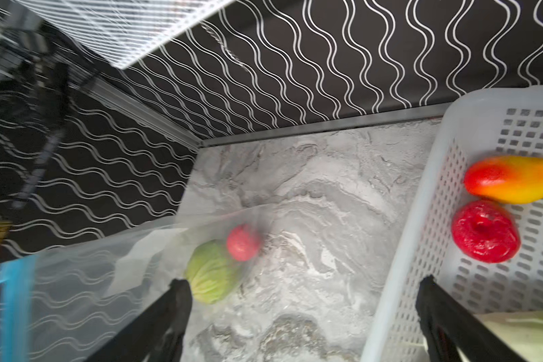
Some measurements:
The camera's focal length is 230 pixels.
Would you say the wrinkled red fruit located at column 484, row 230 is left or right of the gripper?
right
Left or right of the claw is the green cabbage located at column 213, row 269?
left
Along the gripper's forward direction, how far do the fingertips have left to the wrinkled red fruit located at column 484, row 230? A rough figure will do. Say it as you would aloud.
eleven centimetres
